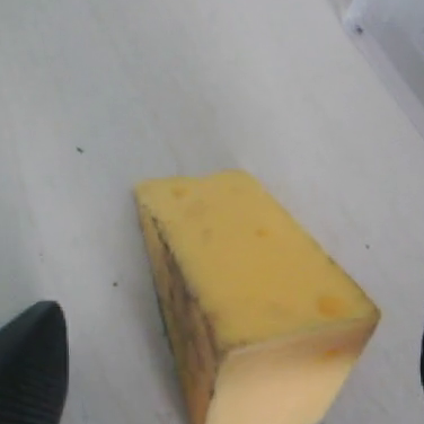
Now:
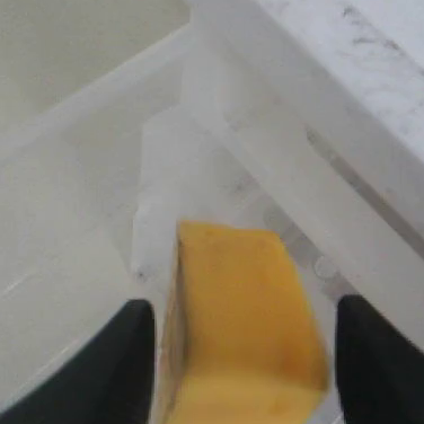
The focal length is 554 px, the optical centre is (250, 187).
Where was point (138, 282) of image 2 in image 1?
[337, 22]
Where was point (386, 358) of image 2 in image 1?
on the gripper
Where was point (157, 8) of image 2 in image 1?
out of view
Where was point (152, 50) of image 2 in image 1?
out of view
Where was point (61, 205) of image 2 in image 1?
out of view
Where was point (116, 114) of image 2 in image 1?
out of view
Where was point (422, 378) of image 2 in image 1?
on the gripper
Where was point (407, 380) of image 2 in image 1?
on the gripper
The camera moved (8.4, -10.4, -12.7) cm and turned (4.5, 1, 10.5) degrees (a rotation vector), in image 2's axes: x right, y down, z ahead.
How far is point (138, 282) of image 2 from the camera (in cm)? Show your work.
Match in image 1: (337, 22)
Lens distortion: small
With the camera's turn undone = (337, 22) rotated by (-4.5, -1, -10.5) degrees = (299, 57)
Shift in y = 57 - 282 = -225 px
Pixels from centre = 57 - 187 = -130 px
Depth = (focal length * move down - pixels from centre * move ahead) / shift = (554 * (-10.4) - (-130) * (-12.7)) / (-225) = (-5761.6 - 1651) / (-225) = -7412.6 / (-225) = 32.9 cm
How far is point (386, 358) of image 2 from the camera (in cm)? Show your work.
Match in image 1: it moves with the camera, so can't triangulate
Depth ~ 9.5 cm
